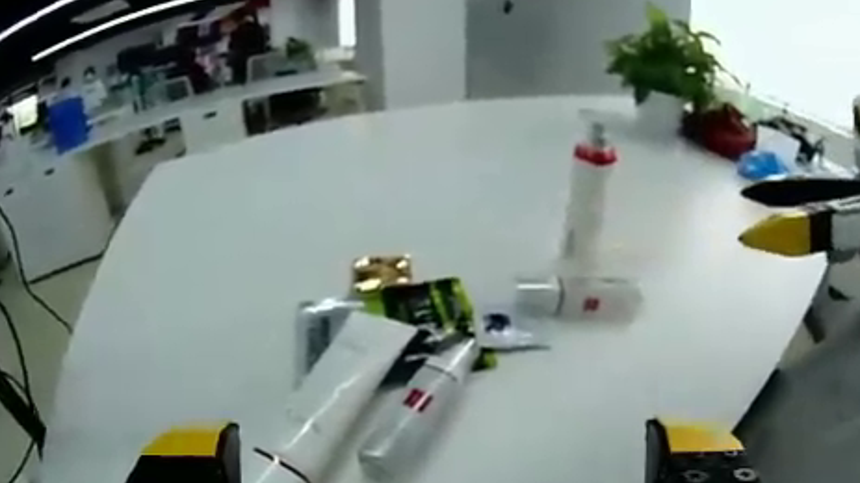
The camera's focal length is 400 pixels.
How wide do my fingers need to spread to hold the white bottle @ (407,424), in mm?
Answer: 31
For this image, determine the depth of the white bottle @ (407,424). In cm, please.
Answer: 22.5
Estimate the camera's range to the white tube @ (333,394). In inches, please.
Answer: 9.7
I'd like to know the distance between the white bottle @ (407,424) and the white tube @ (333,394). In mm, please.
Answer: 56
